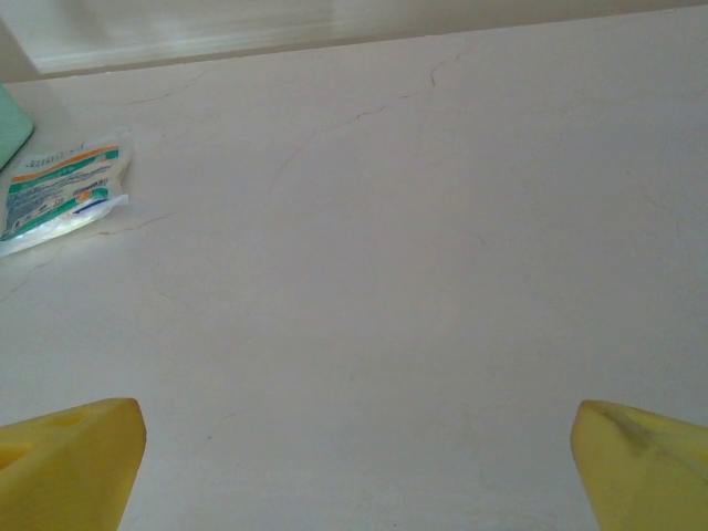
> So how far away from us is the striped packet seen at (55,188) in this picture in centimeters? A rough figure will do.
Roughly 30 cm from the viewpoint.
> How far would I have to move to get from the striped packet seen at (55,188) to the surface at (480,279) in a straight line in centimeters? A rough figure will do.
About 29 cm.
> From this vantage point, how far off is the surface at (224,493) in centimeters? A rough figure will do.
Roughly 16 cm from the viewpoint.
